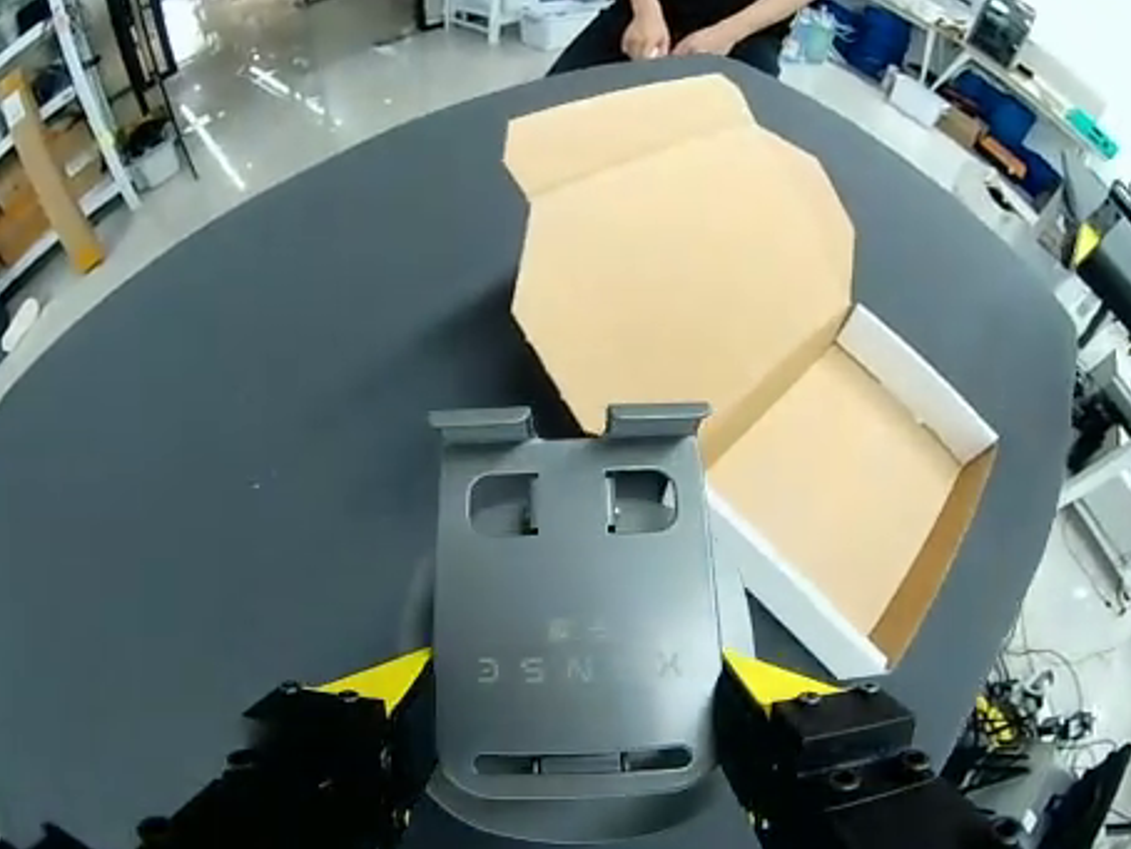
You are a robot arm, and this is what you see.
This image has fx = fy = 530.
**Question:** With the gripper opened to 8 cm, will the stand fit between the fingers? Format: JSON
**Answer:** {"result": true}

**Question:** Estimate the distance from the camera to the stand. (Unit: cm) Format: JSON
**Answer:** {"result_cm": 9.4}

